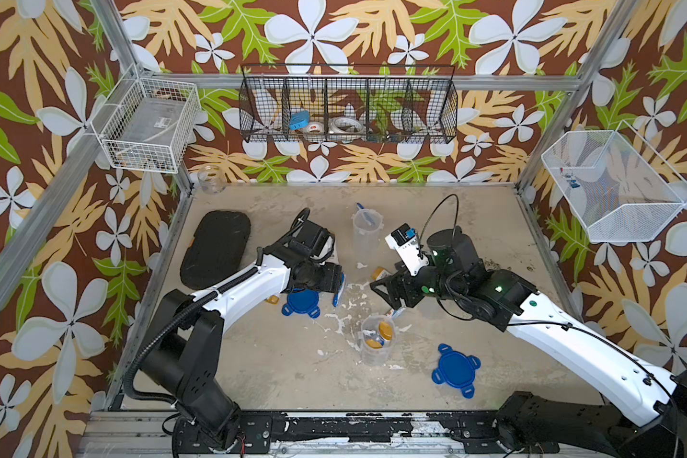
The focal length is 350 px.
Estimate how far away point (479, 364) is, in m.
0.851
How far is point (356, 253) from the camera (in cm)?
105.1
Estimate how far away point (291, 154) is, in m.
1.186
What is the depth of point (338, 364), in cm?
85.7
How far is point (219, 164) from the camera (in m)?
1.203
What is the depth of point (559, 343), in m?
0.468
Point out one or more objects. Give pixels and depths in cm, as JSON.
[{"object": "glass jar corner", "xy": [212, 178], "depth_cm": 124.7}, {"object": "blue lid", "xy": [457, 369], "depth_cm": 84.0}]
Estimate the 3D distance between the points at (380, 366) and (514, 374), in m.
0.321
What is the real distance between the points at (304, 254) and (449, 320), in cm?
46.9
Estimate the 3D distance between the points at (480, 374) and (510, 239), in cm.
44.5
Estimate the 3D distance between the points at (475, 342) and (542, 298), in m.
0.427
